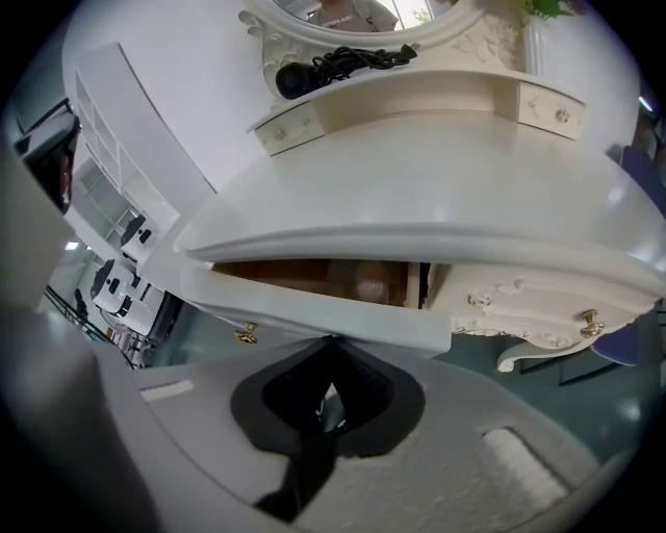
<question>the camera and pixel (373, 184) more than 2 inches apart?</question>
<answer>Yes</answer>
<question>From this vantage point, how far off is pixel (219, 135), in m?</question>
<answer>0.429 meters</answer>
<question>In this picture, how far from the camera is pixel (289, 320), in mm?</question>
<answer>107 millimeters</answer>
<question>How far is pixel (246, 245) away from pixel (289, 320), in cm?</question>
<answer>7.2 centimeters</answer>
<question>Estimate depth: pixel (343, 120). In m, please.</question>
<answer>0.269 meters</answer>
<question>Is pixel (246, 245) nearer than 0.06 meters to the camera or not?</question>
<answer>No</answer>
